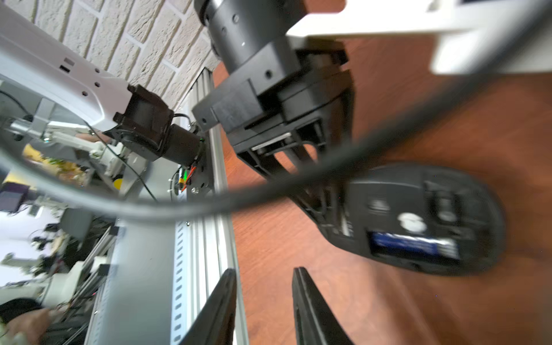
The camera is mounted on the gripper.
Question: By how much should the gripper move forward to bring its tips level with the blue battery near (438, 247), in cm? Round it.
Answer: 1 cm

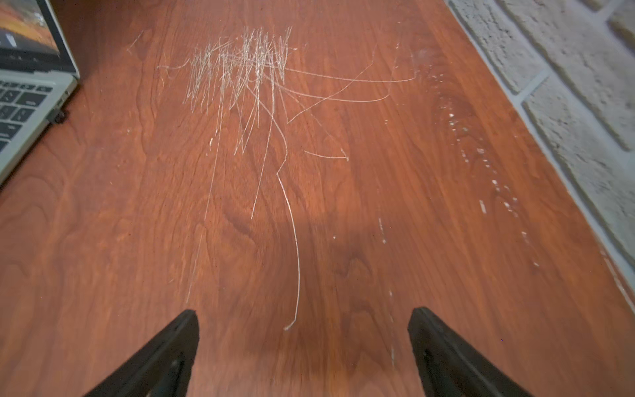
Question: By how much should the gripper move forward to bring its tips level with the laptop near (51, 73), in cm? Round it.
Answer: 21 cm

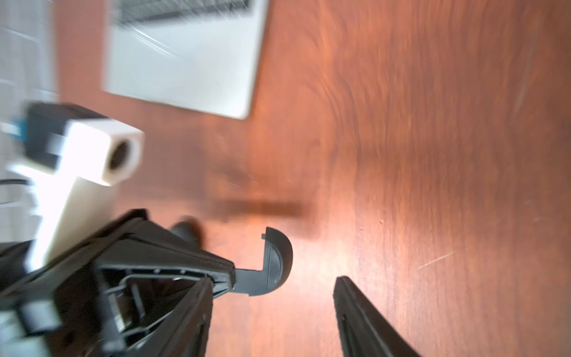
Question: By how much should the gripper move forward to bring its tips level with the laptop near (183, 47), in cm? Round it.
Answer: 24 cm

